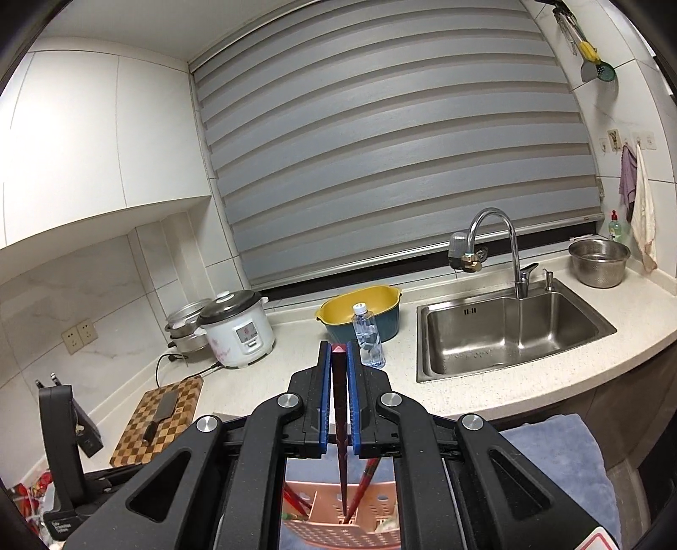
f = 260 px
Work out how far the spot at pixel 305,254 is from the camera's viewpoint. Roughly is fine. About 107 cm from the camera.
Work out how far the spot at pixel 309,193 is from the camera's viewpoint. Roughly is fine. About 98 cm from the camera.
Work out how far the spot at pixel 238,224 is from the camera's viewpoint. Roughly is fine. About 111 cm from the camera.
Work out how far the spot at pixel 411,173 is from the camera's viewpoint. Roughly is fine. About 86 cm from the camera.
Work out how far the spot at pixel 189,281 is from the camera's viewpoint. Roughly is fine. About 111 cm from the camera.
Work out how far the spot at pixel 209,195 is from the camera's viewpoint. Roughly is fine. About 103 cm from the camera.
